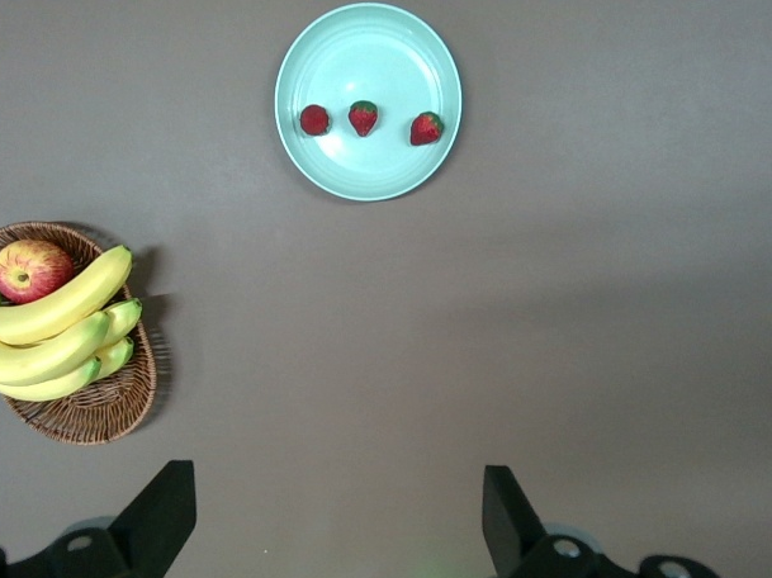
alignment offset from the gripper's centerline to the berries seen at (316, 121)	Left: 48 mm, up: 229 mm.
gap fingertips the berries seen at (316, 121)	443 mm.
